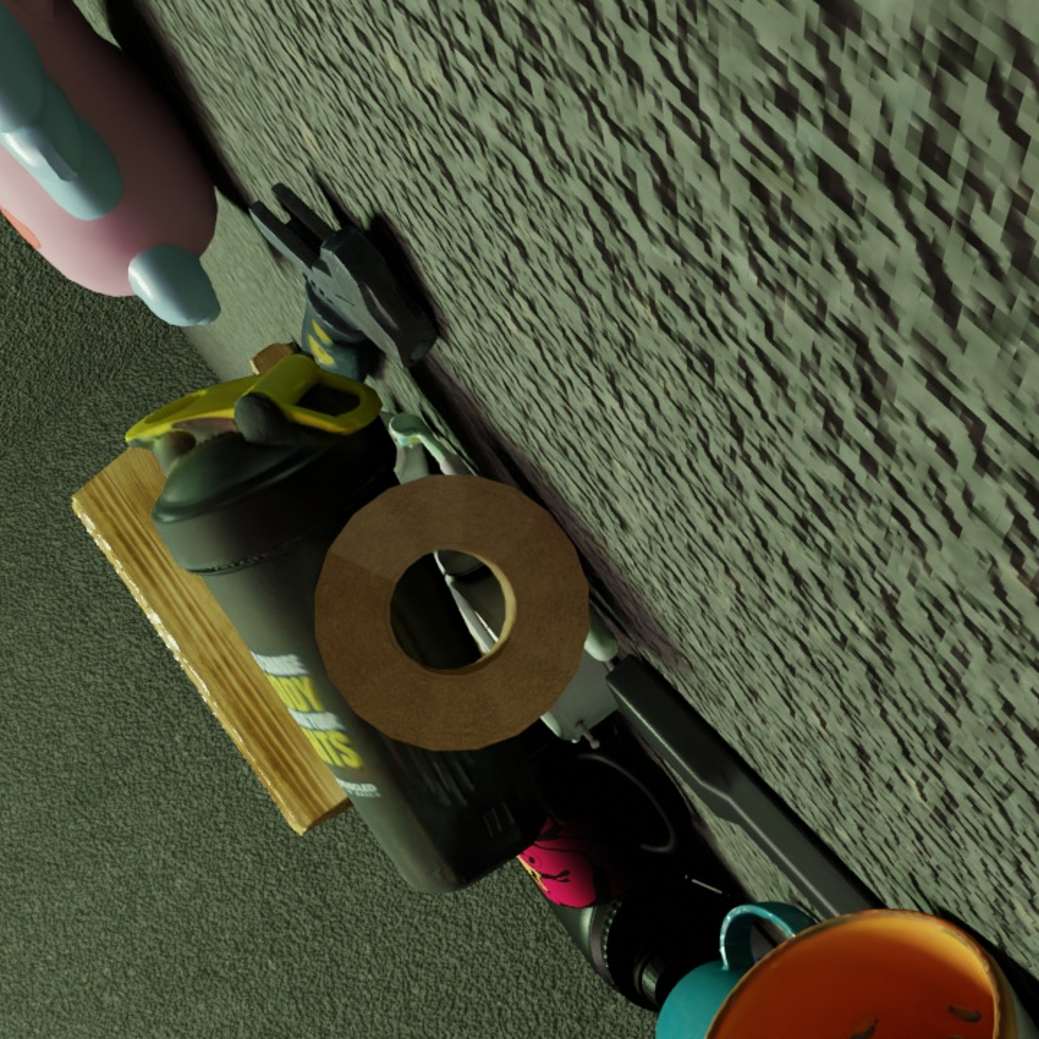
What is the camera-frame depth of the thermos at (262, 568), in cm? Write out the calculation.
Opposite edges: (231, 380), (446, 892)
True span parallel to the image plane ≈ 22.2 cm
Apparent span = sqrt((446 - 231)^2 + (892 - 380)^2) = 555 px
Focal length ≈ 1320 px
Depth = focal length * true span / apparent span = 1320 * 22.2 / 555 = 52.8 cm
